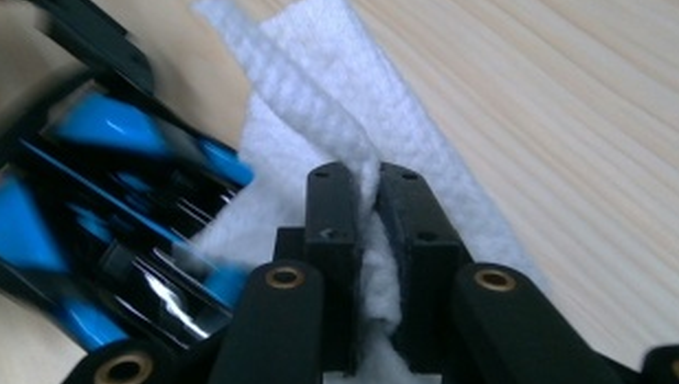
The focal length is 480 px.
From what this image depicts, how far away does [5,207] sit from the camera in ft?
0.40

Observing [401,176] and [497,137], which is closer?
[401,176]

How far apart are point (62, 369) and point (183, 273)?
6.4cm

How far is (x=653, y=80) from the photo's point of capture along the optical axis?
16.2 cm

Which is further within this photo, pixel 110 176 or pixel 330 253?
pixel 110 176

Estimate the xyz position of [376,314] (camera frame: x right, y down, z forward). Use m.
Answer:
(0.006, 0.020, 0.080)

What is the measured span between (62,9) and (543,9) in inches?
6.52

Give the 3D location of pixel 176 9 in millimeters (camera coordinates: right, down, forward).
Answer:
(-69, -77, 195)

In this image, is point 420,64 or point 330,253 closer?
point 330,253

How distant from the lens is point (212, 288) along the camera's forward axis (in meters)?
0.10

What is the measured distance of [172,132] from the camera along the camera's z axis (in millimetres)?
133

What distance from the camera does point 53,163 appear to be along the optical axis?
0.417 ft

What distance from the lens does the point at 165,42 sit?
0.613 ft

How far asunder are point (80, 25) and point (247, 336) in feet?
0.40

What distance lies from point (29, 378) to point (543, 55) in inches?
7.51

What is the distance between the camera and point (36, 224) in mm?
120

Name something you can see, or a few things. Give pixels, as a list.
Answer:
- white wipe (332, 110)

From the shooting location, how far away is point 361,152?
0.341 feet
